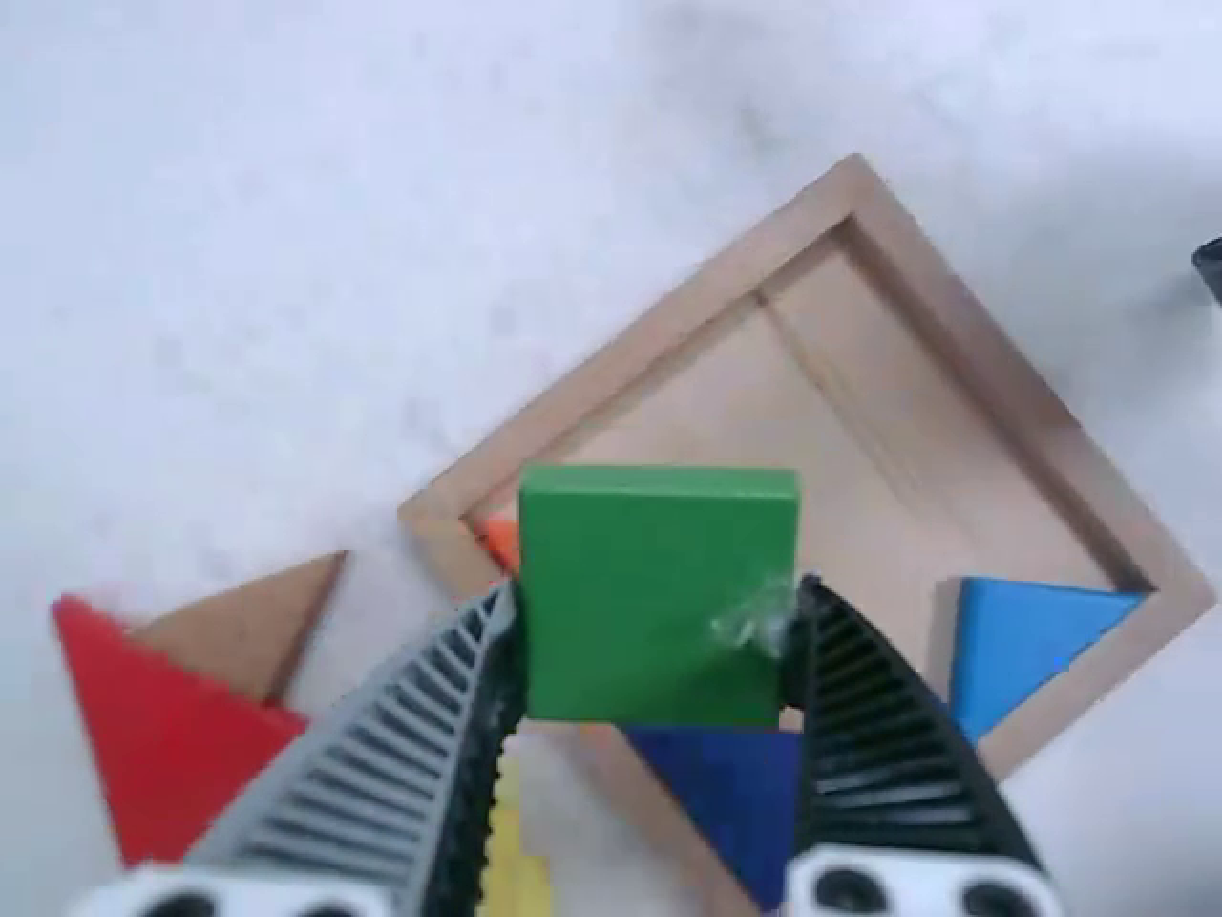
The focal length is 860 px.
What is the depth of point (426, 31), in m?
0.197
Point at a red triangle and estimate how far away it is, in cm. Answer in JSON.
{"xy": [144, 736], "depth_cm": 18.1}
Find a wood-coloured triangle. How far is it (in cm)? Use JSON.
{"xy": [251, 621], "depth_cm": 18.4}
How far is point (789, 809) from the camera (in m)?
0.175
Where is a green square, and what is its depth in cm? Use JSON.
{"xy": [657, 593], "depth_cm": 12.0}
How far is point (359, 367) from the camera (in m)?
0.193
